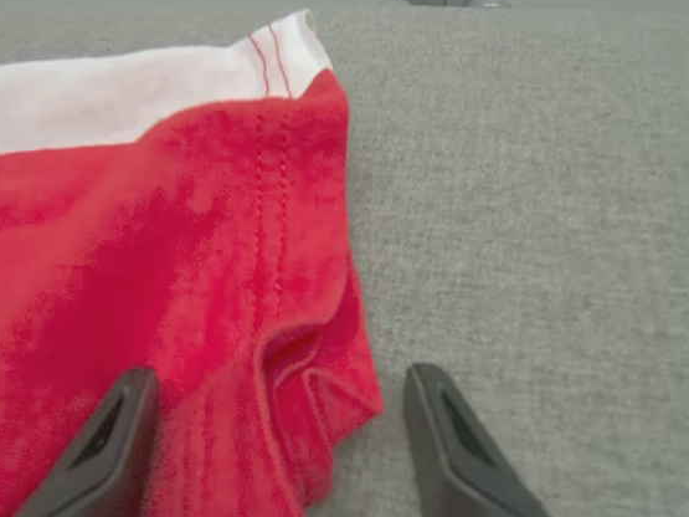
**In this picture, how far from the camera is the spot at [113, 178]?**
About 12 cm.

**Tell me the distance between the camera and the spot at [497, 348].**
About 11 cm.

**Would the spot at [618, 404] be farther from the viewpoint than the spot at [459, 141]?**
No.

